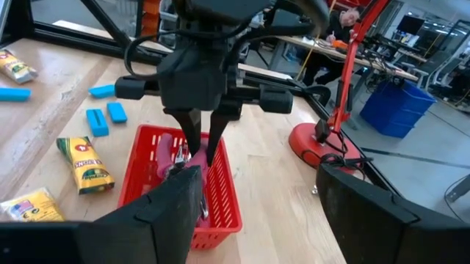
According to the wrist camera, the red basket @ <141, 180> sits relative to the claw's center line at 0.103 m down.
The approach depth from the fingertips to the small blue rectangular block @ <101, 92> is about 0.324 m.
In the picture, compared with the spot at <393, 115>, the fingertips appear lower.
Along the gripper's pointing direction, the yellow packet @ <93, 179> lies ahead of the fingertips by 0.132 m.
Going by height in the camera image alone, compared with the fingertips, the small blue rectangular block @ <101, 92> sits higher.
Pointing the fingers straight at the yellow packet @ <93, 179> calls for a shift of 0.169 m left and 0.085 m down.
